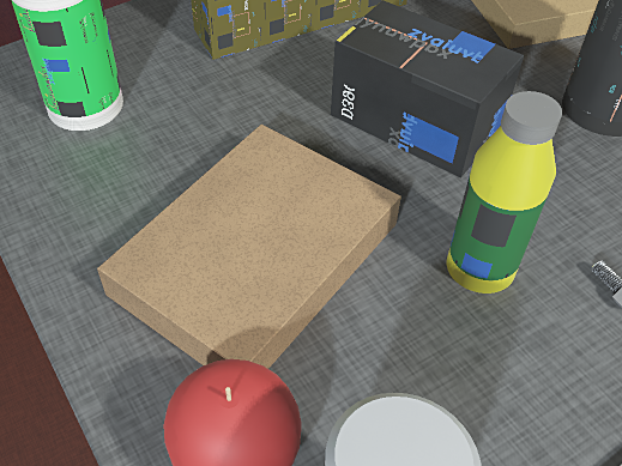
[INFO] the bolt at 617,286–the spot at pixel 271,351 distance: 0.236 m
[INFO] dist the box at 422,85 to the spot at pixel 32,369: 1.130 m
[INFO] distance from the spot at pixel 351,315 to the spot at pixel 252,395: 0.135 m
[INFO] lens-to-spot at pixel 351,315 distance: 0.512 m
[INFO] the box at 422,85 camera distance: 0.558 m
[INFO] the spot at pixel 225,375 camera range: 0.402 m
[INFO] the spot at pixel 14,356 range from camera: 1.439 m
